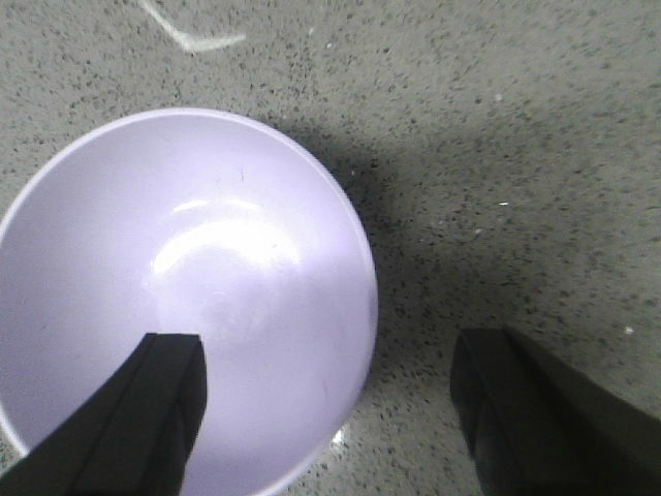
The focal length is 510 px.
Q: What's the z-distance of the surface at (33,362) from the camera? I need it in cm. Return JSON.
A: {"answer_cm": 17.7}
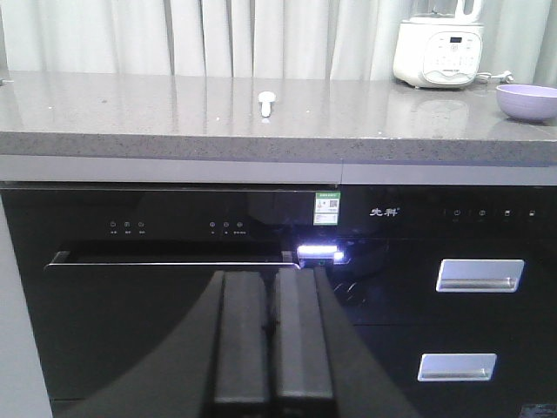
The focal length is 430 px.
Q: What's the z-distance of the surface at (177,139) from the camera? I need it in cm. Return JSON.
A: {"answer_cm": 71.8}
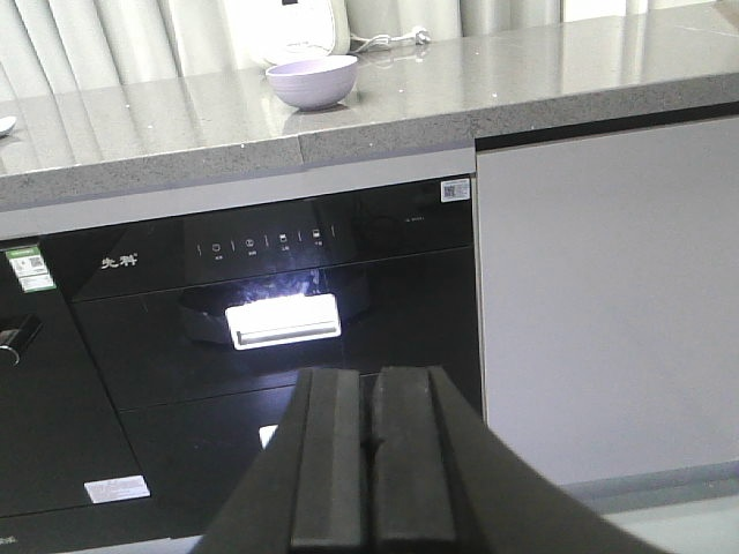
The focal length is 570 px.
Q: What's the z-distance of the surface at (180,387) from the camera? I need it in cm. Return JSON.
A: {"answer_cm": 91.8}
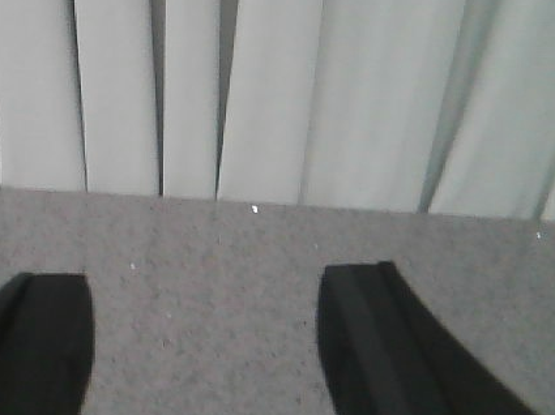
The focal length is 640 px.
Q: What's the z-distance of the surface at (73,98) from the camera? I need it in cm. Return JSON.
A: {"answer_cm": 63.1}
